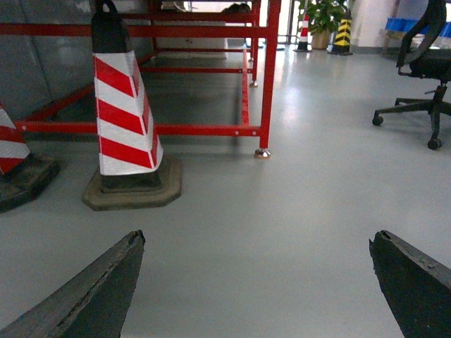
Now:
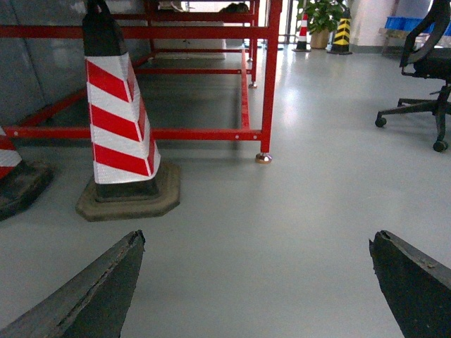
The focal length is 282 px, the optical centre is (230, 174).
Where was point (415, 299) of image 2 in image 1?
on the gripper
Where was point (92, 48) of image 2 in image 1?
[100, 45]
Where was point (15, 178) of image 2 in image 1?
[24, 169]
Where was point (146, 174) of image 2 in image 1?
[150, 166]
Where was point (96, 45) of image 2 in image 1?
[103, 42]
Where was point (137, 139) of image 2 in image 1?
[141, 133]
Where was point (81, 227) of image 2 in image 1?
[87, 216]
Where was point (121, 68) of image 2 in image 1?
[127, 65]
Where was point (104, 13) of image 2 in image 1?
[112, 12]
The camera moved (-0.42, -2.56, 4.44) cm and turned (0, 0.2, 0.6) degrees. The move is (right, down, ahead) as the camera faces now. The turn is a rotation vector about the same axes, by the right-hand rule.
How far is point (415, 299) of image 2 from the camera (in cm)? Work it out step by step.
Same point in image 1: it moves with the camera, so can't triangulate
Depth ≈ 7.7 cm
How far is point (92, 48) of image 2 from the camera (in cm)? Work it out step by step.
Same point in image 1: (100, 45)
Lens distortion: small
Without the rotation = (100, 45) rotated by (0, -0.2, -0.6) degrees = (97, 46)
Disparity in x = 97 - 92 = 5 px, too small to triangulate
Depth ≈ 81.2 cm
